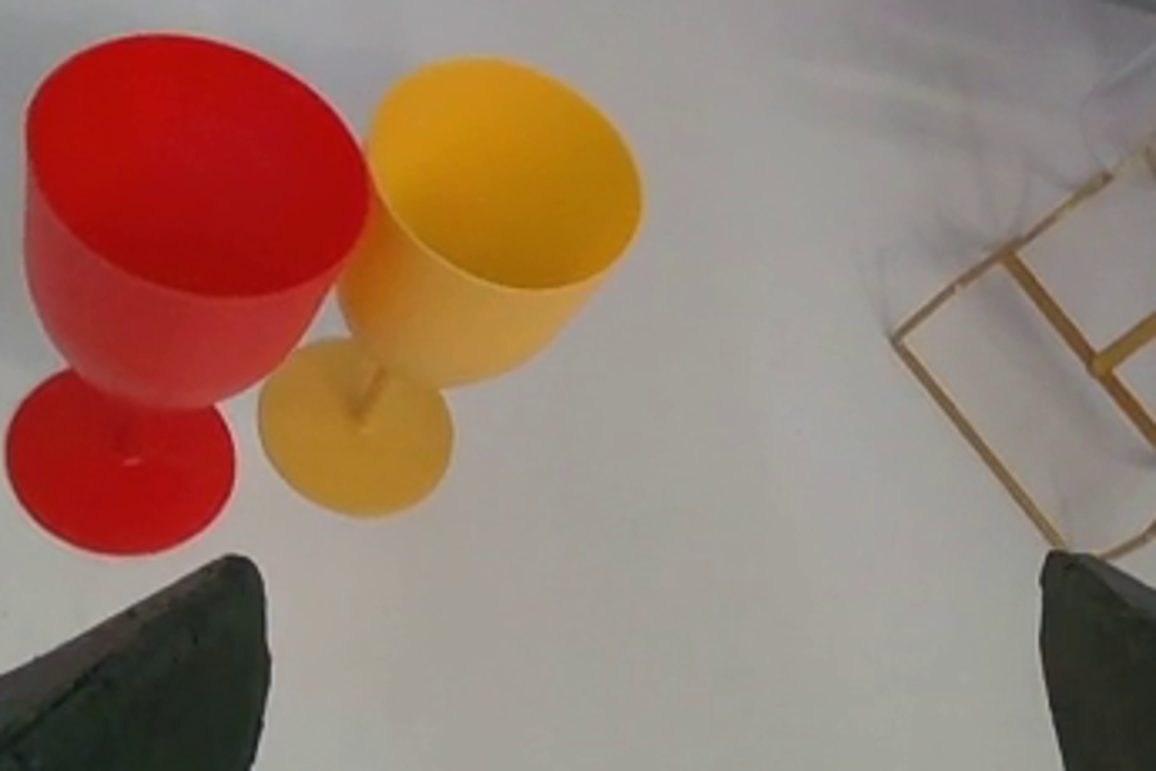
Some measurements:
Input: How wide is the red plastic goblet, for grasping purposes, in centimeters? Roughly is fine. Just the number.
Output: 7
